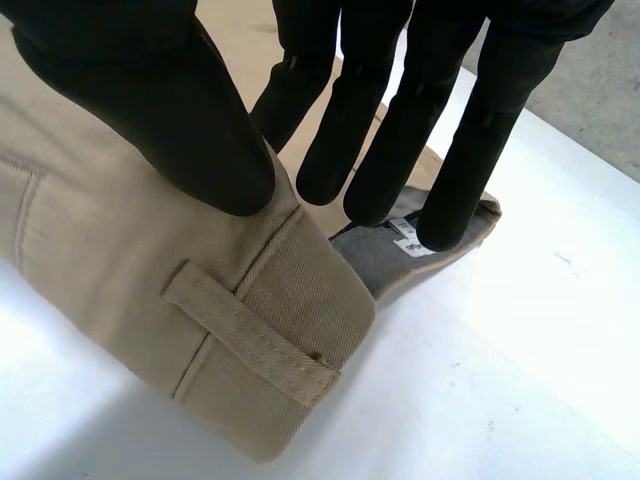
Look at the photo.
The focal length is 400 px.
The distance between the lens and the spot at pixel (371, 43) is 11.8 centimetres.
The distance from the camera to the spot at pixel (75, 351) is 16.1 centimetres.
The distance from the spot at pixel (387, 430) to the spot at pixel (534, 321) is 13.8 centimetres.
